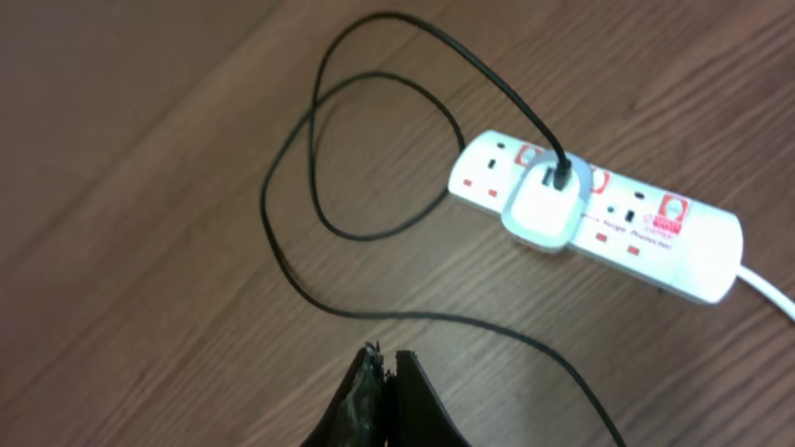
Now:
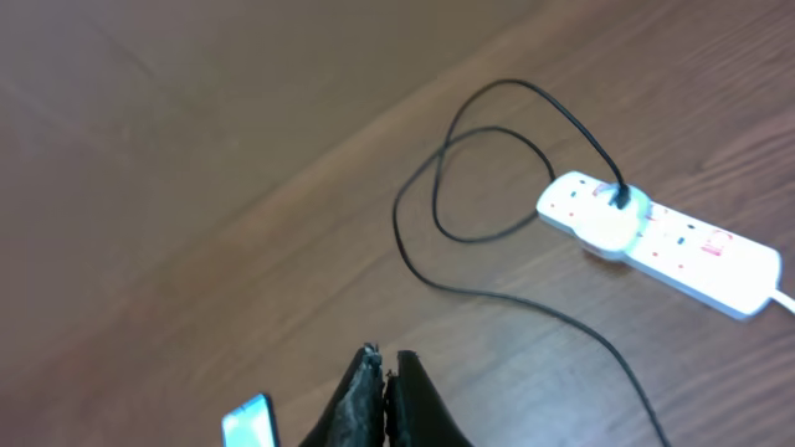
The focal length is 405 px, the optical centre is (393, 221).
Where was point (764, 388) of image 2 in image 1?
[732, 383]
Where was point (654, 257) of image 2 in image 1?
[601, 242]
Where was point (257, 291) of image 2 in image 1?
[97, 342]
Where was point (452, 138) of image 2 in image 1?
[322, 94]
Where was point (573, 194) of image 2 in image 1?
[491, 163]
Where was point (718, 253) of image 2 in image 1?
[675, 229]
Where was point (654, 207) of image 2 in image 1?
[594, 175]
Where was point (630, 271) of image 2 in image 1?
[572, 256]
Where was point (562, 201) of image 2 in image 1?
[479, 176]
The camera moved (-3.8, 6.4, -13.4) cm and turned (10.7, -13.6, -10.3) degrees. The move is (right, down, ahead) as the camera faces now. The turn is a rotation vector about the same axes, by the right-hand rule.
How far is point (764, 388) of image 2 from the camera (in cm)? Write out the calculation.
In image 1: (732, 383)
Lens distortion: small
Corrected for the turn = (732, 383) rotated by (-10.7, 13.6, 10.3) degrees = (950, 649)
Disparity in y = 649 - 388 = 261 px
Pixels from centre = 649 - 221 = 428 px
Depth = (focal length × move down - pixels from centre × move ahead) / disparity = (405 × 6.4 - 428 × (-13.4)) / 261 = (2592 - (-5735.2)) / 261 = 8327.2 / 261 = 31.9 cm
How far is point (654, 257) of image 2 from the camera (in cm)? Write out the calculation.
In image 1: (601, 242)
Lens distortion: small
Corrected for the turn = (601, 242) rotated by (-10.7, 13.6, 10.3) degrees = (738, 386)
Disparity in y = 386 - 257 = 129 px
Pixels from centre = 386 - 221 = 165 px
Depth = (focal length × move down - pixels from centre × move ahead) / disparity = (405 × 6.4 - 165 × (-13.4)) / 129 = (2592 - (-2211)) / 129 = 4803 / 129 = 37.2 cm
